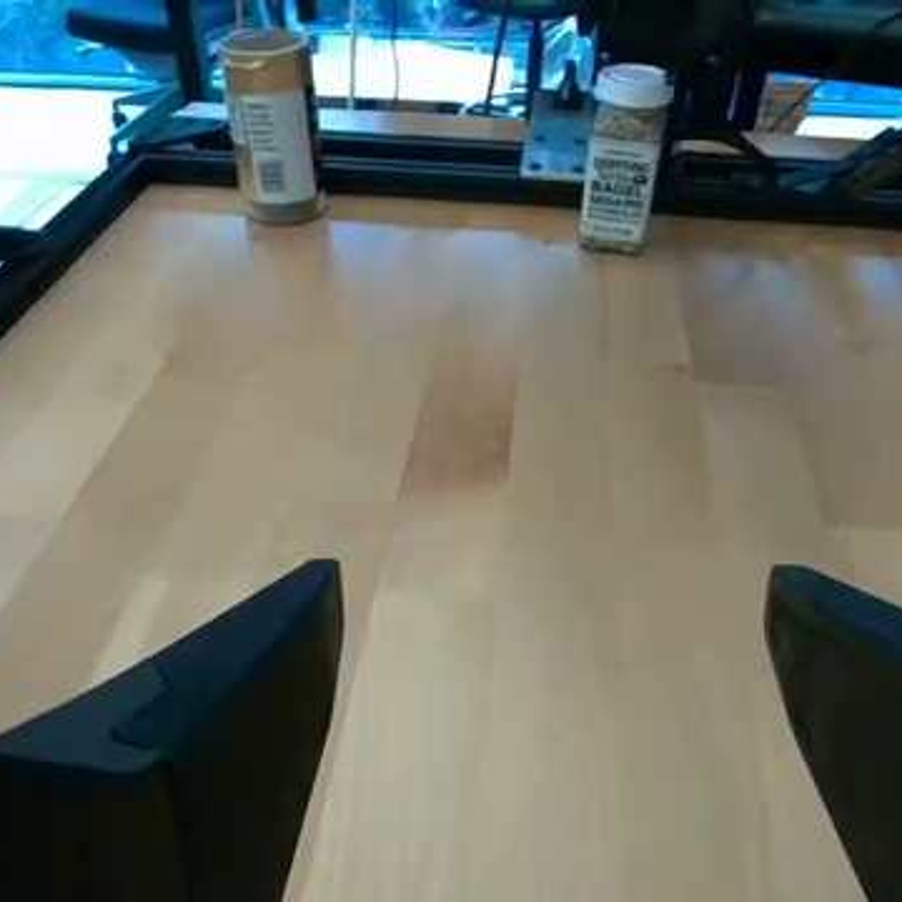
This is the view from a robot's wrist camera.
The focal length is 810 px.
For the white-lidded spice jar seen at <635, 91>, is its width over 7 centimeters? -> No.
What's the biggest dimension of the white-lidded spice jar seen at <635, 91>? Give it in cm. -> 11.1 centimeters.
